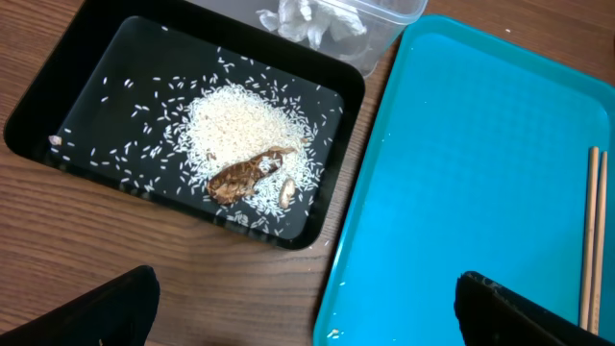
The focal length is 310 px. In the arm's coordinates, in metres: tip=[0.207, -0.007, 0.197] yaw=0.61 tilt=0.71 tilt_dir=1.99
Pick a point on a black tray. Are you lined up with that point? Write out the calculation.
Black tray: at (116, 47)
Spot straight below the gripper: (271, 260)
Gap right in the image ≈ -0.163 m
Gap up in the image ≈ 0.204 m
Image right, in the arm's axes = (cos(yaw), sin(yaw)) = (cos(0.61), sin(0.61)) = (0.820, 0.573)
Image up, in the arm's axes = (-sin(yaw), cos(yaw)) = (-0.573, 0.820)
Move = gap right × image right + gap up × image up = -0.163 × (0.820, 0.573) + 0.204 × (-0.573, 0.820) = (-0.251, 0.074) m
Target = tip + move = (0.207, -0.007) + (-0.251, 0.074) = (-0.044, 0.067) m
Distance to move = √((-0.251)² + 0.074²) = 0.262 m
Lined up (within 0.02 m)? 0.262 ≥ 0.02, so no
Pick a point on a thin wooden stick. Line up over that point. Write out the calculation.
Thin wooden stick: at (592, 177)
Spot straight below the gripper: (271, 260)
Gap right in the image ≈ 0.370 m
Gap up in the image ≈ 0.095 m
Image right, in the arm's axes = (cos(yaw), sin(yaw)) = (cos(0.61), sin(0.61)) = (0.820, 0.573)
Image up, in the arm's axes = (-sin(yaw), cos(yaw)) = (-0.573, 0.820)
Move = gap right × image right + gap up × image up = 0.370 × (0.820, 0.573) + 0.095 × (-0.573, 0.820) = (0.249, 0.290) m
Target = tip + move = (0.207, -0.007) + (0.249, 0.290) = (0.456, 0.283) m
Distance to move = √(0.249² + 0.290²) = 0.382 m
Lined up before the move (within 0.02 m)? 0.382 ≥ 0.02, so no
